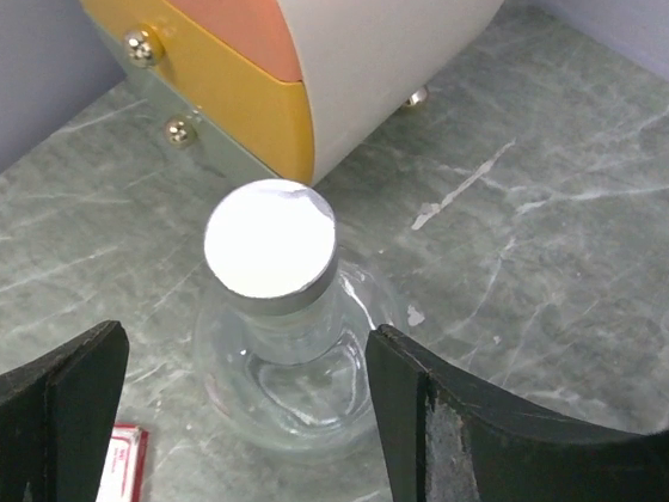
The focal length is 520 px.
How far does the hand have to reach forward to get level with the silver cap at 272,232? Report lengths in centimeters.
0.5 centimetres
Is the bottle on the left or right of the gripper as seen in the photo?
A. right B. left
A.
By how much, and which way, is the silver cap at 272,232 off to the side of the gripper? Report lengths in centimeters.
right by 0.7 centimetres
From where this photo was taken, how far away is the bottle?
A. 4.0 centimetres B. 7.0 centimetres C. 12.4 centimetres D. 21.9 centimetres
C.
